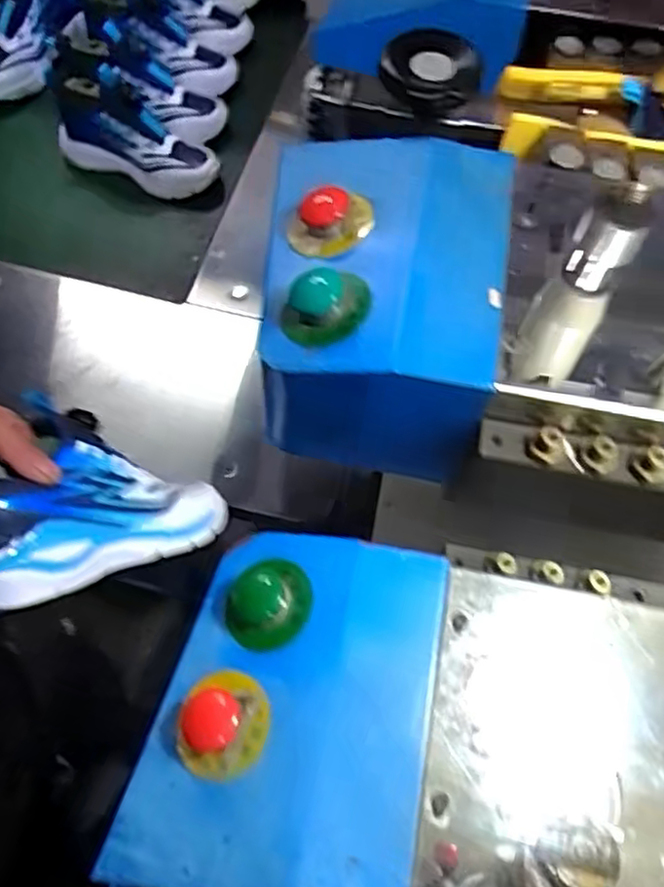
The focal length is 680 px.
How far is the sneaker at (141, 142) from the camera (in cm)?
88.1
